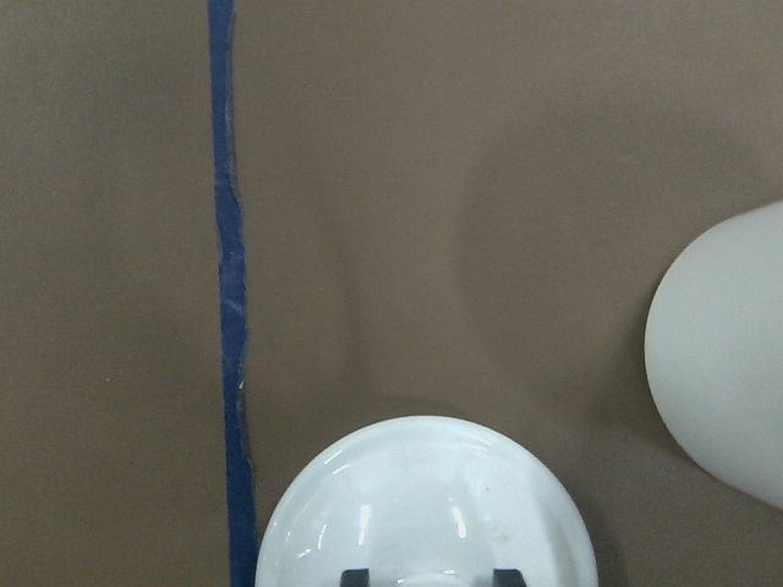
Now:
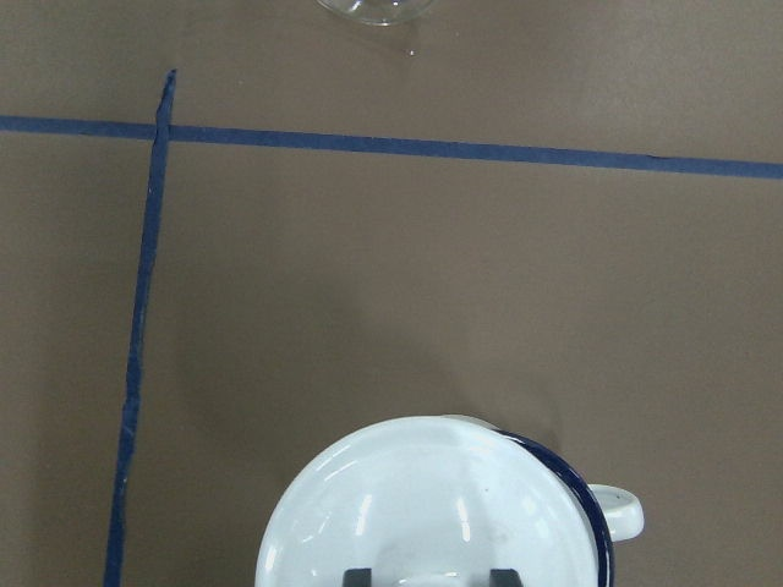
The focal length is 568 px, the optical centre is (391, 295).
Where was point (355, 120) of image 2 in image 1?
out of view
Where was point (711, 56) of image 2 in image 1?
out of view
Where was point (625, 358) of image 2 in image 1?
out of view
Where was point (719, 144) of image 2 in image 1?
out of view
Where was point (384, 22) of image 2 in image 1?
out of view
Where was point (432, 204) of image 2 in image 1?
out of view
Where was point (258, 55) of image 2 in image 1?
out of view
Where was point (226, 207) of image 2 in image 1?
out of view
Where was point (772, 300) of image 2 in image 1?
out of view
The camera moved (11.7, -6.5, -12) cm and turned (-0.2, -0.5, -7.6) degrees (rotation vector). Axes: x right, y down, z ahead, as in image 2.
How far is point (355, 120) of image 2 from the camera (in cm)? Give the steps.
Match in image 1: out of view, so can't triangulate
Depth ≈ 33.1 cm
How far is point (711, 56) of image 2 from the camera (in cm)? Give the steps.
Match in image 1: out of view, so can't triangulate
Depth ≈ 33.3 cm
